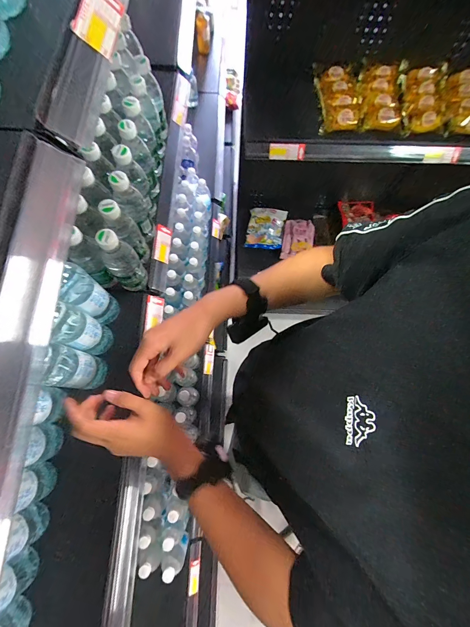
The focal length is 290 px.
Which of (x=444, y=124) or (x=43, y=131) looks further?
(x=444, y=124)

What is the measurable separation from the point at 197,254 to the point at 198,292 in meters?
0.144

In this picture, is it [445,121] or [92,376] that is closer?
[92,376]

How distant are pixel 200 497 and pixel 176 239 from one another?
2.742 feet

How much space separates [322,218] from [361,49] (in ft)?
1.855

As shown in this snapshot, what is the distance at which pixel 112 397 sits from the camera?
39.1 centimetres

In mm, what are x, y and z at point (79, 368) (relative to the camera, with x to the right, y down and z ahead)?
(-255, 91, 469)

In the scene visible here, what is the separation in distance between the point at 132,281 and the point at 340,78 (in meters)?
0.735

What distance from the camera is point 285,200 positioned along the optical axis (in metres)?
1.333

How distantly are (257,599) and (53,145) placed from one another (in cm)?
54.0

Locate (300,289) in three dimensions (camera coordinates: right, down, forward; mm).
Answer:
(107, -39, 470)

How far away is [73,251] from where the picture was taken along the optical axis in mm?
513

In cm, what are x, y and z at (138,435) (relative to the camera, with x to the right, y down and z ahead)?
(-12.9, 16.4, 38.4)

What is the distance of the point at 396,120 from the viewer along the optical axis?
2.367 ft

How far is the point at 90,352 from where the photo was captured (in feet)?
1.816

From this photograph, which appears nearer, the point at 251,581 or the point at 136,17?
the point at 251,581

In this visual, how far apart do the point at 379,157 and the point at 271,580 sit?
90.3cm

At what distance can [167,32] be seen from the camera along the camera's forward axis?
1.141 meters

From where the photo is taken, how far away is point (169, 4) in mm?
1066

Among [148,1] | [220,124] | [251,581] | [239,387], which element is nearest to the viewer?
[251,581]

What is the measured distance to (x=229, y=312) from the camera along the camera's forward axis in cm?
41.6

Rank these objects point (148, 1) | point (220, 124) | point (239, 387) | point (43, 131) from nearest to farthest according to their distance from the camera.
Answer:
point (43, 131) → point (239, 387) → point (148, 1) → point (220, 124)

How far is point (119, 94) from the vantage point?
60.3 cm
